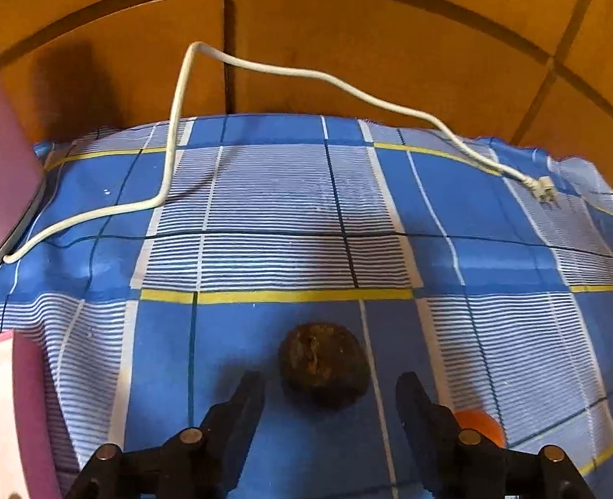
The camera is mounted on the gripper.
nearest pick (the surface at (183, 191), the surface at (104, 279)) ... the surface at (104, 279)
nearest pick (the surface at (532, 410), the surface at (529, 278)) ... the surface at (532, 410)
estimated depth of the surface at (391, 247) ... 0.202 metres
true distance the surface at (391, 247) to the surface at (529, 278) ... 0.130 metres
